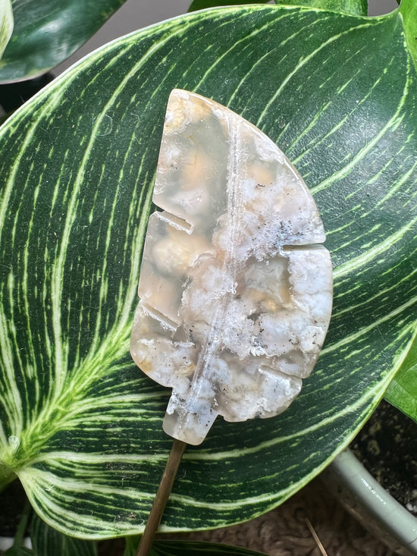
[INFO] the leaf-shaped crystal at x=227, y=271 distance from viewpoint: 0.177 m
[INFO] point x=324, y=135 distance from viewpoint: 0.186 m
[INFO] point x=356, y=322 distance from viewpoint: 0.187 m
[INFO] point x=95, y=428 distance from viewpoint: 0.187 m
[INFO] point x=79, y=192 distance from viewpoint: 0.186 m
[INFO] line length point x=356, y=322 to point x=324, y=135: 0.042 m
